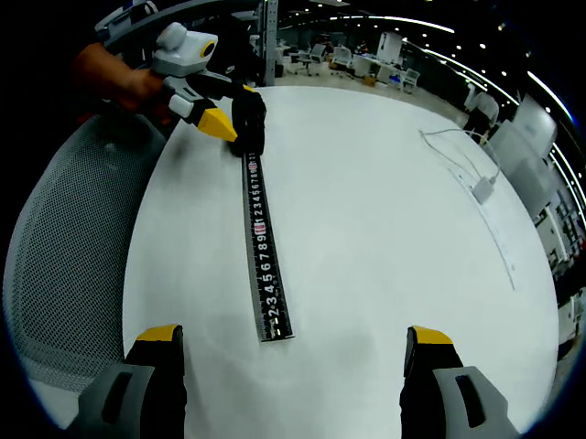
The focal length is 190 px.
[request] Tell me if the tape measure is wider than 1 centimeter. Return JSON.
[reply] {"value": true}
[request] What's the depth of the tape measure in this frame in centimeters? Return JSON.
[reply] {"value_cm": 14}
